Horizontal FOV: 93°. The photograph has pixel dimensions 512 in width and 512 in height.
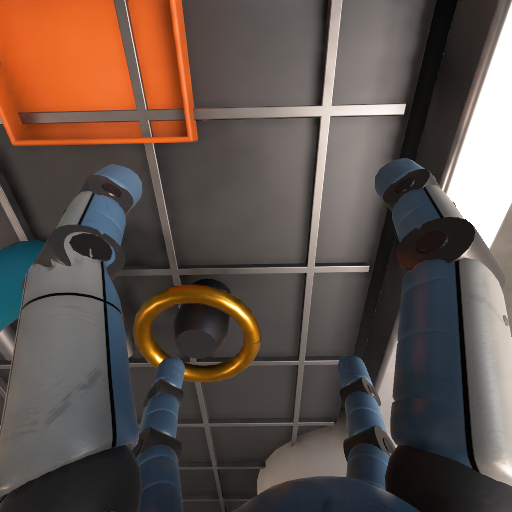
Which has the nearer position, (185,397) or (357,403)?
(357,403)

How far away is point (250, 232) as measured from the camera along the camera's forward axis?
0.777ft

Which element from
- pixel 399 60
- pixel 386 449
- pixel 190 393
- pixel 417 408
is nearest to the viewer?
pixel 417 408

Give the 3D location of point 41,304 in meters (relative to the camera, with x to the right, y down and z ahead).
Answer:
(-0.043, 0.010, 0.048)

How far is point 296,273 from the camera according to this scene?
10.18 inches

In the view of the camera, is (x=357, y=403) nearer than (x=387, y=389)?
Yes

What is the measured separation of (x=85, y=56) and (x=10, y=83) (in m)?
0.062

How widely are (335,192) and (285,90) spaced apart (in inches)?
3.62

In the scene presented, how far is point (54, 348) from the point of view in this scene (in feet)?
0.142

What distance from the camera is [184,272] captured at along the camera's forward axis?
0.248m

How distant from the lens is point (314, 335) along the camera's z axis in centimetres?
30.0

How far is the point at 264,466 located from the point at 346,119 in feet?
1.820

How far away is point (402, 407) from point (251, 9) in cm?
23.0

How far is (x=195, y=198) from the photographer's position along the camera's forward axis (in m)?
0.222

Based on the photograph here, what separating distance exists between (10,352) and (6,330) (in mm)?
30

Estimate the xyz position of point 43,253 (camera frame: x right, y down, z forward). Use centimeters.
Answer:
(-5.0, -0.1, 5.6)

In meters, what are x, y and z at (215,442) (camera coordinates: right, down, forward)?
(-0.070, 0.323, 0.416)

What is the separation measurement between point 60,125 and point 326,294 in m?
0.288

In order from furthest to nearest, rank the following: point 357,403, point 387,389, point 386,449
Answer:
point 387,389, point 357,403, point 386,449

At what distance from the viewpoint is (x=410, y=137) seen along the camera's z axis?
21.6 centimetres

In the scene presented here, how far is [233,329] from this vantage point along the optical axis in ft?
0.970

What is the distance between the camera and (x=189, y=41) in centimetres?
17.0
